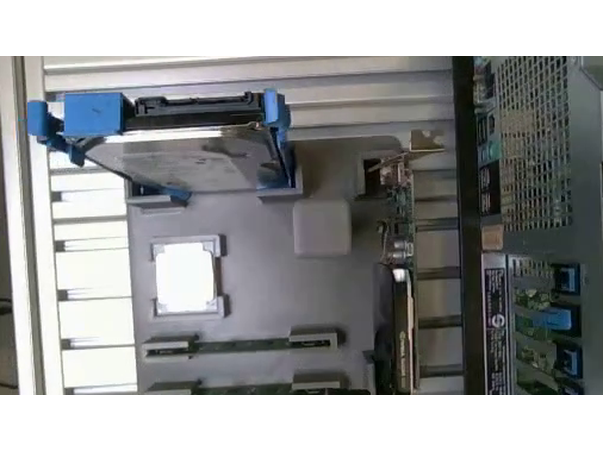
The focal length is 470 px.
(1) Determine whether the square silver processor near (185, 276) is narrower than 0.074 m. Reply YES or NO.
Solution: YES
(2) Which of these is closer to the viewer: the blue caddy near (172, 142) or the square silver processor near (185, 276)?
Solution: The blue caddy
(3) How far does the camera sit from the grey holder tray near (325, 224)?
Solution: About 0.229 m
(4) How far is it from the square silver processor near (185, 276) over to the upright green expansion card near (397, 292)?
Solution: About 0.161 m
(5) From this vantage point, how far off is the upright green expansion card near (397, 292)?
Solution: About 0.294 m
